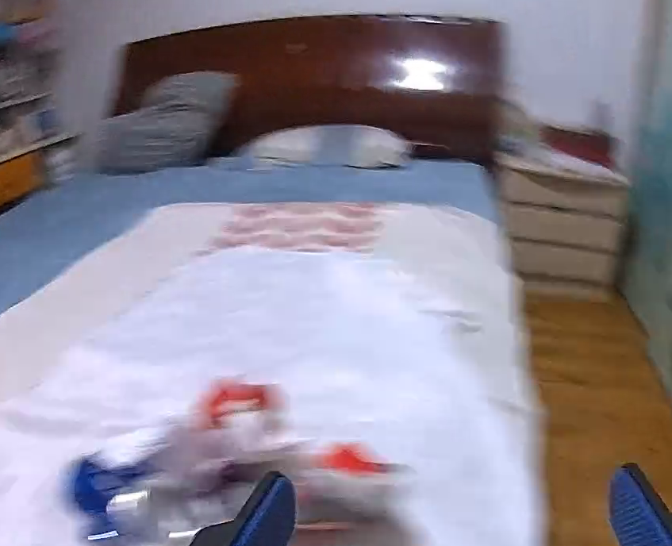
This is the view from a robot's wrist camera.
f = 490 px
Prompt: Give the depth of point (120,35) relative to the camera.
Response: Relative to the camera, point (120,35) sits at a depth of 2.153 meters.

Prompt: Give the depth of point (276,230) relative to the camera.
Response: Relative to the camera, point (276,230) sits at a depth of 0.998 meters.

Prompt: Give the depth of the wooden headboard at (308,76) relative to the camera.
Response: Relative to the camera, the wooden headboard at (308,76) sits at a depth of 1.912 meters.

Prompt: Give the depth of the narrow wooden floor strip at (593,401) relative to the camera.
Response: Relative to the camera, the narrow wooden floor strip at (593,401) sits at a depth of 1.147 meters.

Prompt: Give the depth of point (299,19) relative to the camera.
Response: Relative to the camera, point (299,19) sits at a depth of 1.916 meters.

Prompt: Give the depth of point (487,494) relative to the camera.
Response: Relative to the camera, point (487,494) sits at a depth of 0.334 meters.

